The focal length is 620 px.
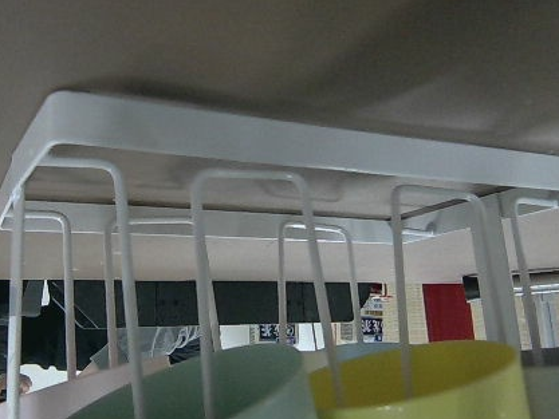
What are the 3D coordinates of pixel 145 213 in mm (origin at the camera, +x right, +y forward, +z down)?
(-65, 299, 2)

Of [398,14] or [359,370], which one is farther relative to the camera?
[359,370]

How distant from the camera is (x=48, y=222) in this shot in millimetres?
272

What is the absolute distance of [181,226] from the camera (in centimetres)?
30.9

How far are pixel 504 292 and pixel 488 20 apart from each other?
7.53 inches

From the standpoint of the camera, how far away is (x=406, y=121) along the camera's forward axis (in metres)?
0.202

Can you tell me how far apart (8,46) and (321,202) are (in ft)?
0.655

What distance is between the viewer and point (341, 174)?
25.9 cm

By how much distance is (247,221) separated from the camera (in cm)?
32.3

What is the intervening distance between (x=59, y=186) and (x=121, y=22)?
0.473ft

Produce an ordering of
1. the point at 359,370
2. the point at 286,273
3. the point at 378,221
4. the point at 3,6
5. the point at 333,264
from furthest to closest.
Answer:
the point at 286,273 → the point at 333,264 → the point at 378,221 → the point at 359,370 → the point at 3,6

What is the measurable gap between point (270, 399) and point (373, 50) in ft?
0.279

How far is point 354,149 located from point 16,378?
13.1 cm

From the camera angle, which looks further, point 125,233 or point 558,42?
point 125,233

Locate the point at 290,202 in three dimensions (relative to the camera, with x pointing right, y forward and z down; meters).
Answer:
(0.005, 0.309, -0.003)

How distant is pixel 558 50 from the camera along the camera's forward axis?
0.158 metres

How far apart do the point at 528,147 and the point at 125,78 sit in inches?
6.19

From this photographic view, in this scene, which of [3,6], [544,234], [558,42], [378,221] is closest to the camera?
[3,6]

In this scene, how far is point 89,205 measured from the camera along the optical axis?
0.936 feet

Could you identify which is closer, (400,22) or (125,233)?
(400,22)

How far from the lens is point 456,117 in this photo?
0.659 feet

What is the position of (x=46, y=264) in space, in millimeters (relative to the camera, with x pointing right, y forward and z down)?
(-182, 474, 43)

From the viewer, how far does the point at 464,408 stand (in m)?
0.170
